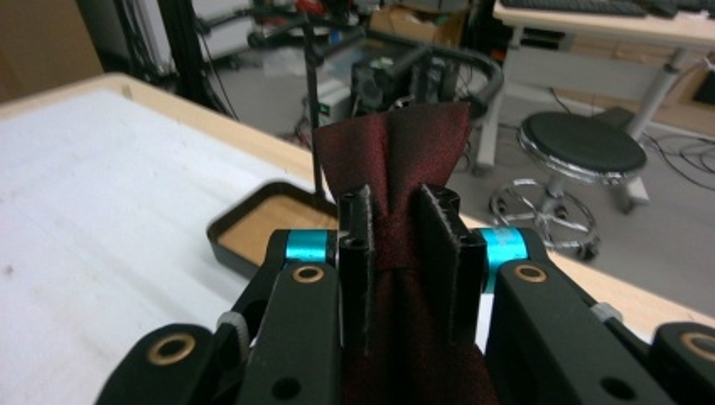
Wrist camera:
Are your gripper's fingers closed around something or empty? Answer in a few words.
Closed around a cloth
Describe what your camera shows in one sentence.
A black gripper with teal bands holds a dark red cloth above a white tabletop with a dark-rimmed tray, while a round stool, a desk and assorted equipment stand in the background.
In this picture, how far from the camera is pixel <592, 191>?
150.9 cm
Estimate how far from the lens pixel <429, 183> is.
12.2 cm
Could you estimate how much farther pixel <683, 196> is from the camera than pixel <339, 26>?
127.9 cm
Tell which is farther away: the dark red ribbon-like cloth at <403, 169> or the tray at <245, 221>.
the tray
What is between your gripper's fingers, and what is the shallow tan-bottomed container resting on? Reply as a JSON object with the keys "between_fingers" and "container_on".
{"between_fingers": "dark red cloth", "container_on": "white tabletop"}
